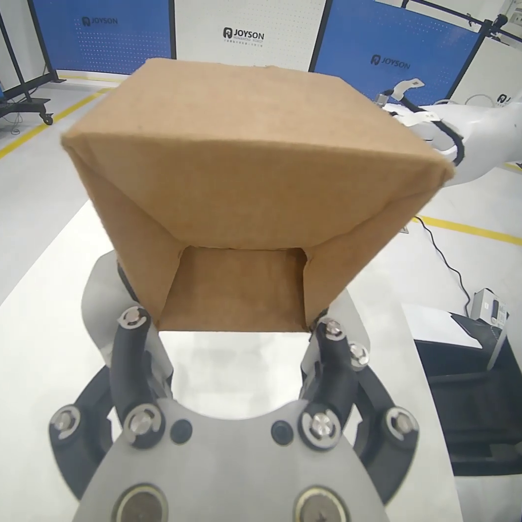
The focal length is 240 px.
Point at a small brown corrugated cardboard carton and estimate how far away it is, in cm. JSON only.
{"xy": [242, 193], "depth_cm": 5.4}
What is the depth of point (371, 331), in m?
0.358
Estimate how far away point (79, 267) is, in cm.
35.5
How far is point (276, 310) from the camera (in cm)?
11.0
